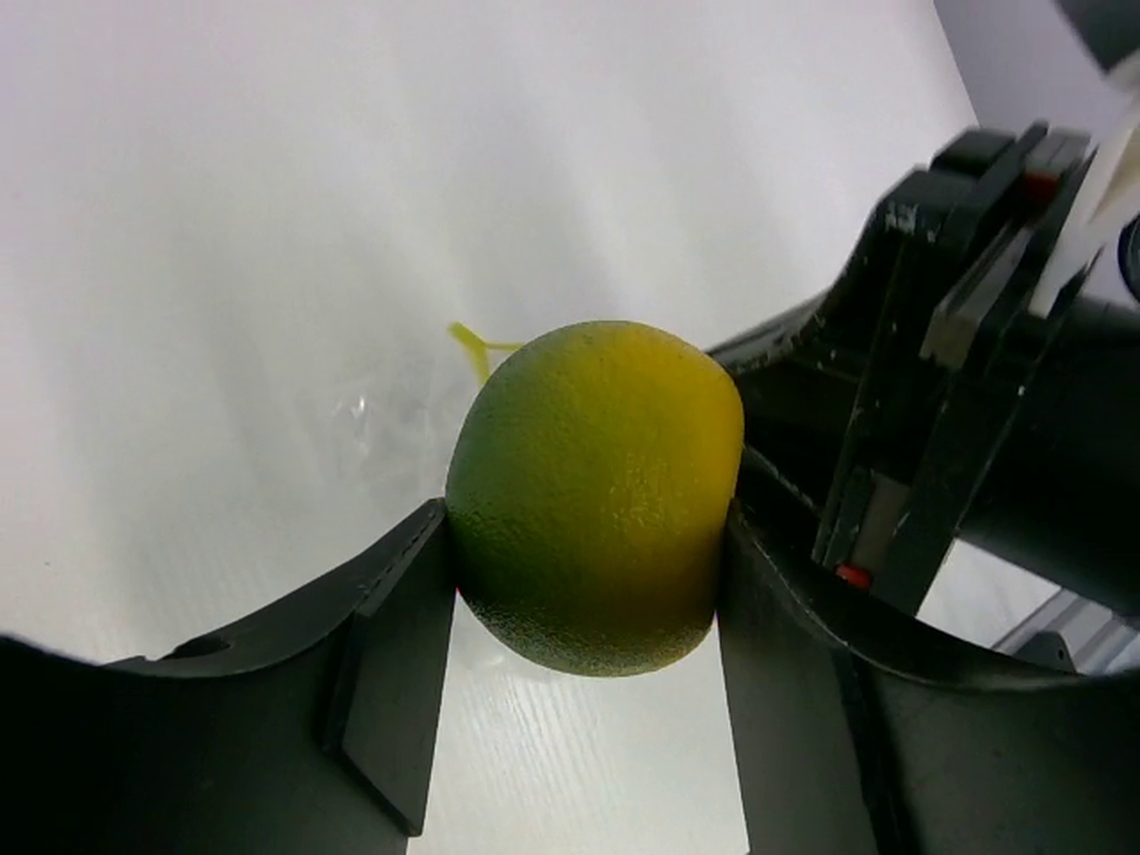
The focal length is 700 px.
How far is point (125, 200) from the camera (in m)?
0.25
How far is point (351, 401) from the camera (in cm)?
27.7
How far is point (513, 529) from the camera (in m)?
0.12
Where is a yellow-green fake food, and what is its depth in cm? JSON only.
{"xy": [592, 476], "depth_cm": 11.9}
